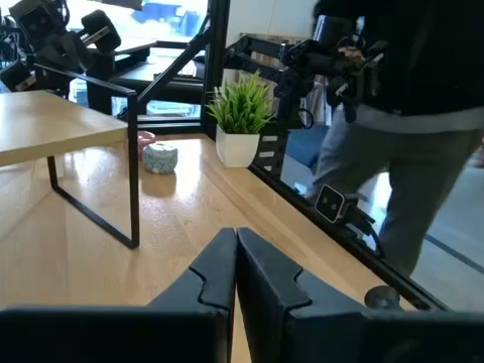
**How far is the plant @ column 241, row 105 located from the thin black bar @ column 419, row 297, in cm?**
37.9cm

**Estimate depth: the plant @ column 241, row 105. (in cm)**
56.7cm

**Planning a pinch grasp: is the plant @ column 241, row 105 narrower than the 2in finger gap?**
no

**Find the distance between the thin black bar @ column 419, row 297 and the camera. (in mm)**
344mm

